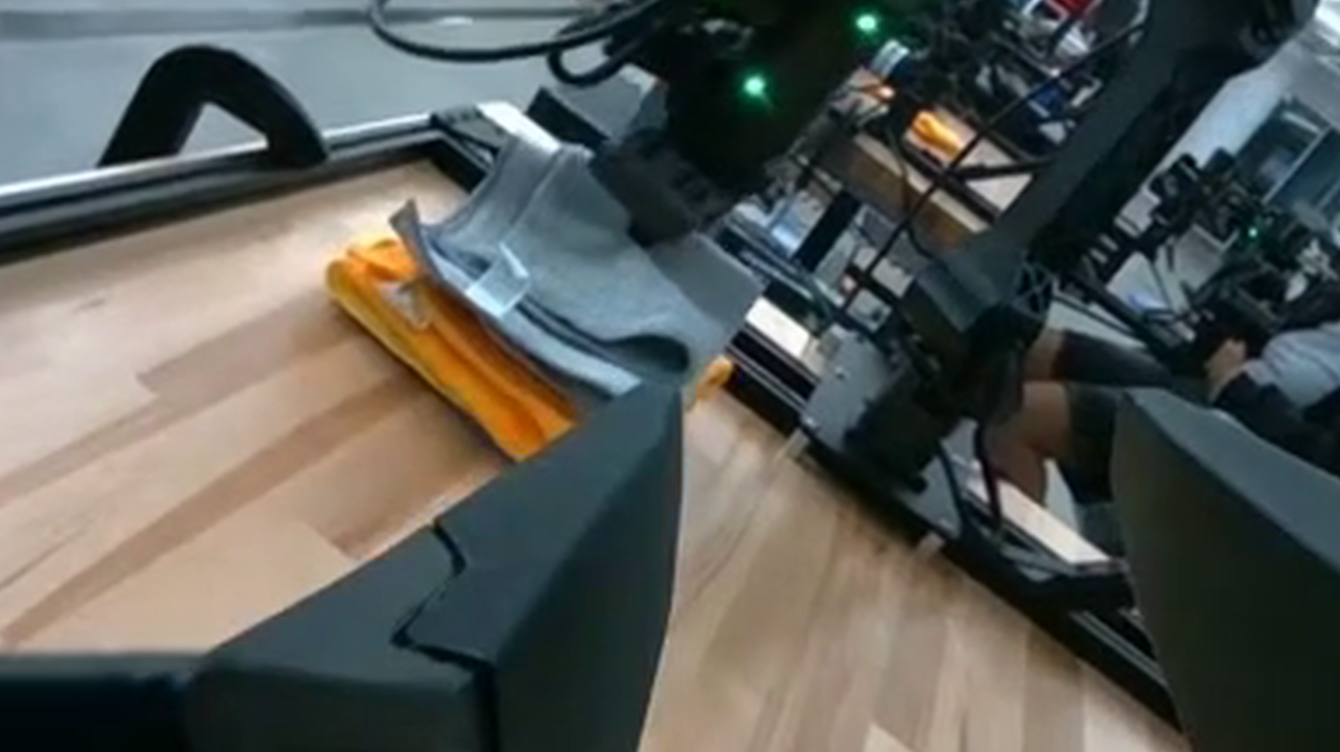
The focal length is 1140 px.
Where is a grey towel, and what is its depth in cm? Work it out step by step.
Position in the image: (617, 309)
Edges: (479, 190), (705, 366)
Size in the image = sqrt((705 - 479)**2 + (366 - 190)**2) = 286 px
Real size ~ 15.2 cm
Depth = focal length * real size / size in the image = 1140 * 15.2 / 286 = 60.6 cm
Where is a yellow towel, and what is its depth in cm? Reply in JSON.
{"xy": [393, 302], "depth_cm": 53.7}
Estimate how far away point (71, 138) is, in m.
2.053
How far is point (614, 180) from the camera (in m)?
0.584
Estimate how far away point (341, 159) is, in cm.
65.0
